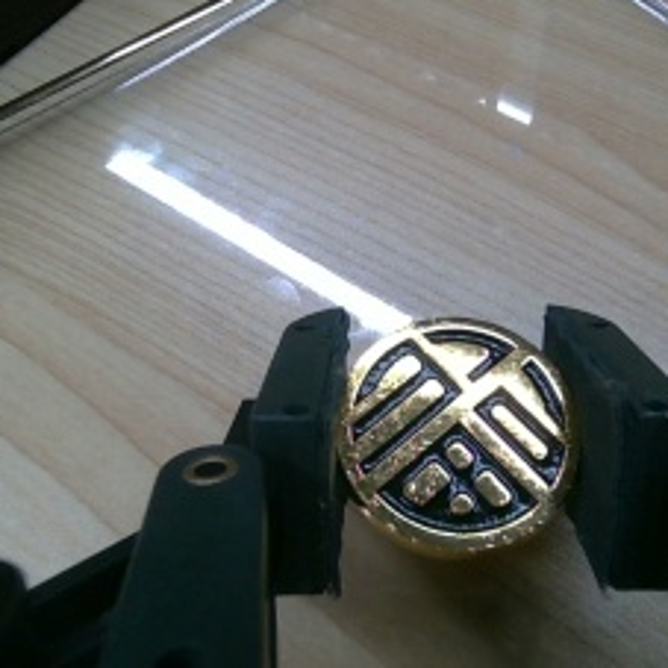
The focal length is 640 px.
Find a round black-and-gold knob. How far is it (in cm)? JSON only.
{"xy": [454, 439], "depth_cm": 7.8}
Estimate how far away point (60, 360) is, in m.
0.12
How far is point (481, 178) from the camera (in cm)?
14.1
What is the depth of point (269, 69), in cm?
15.9
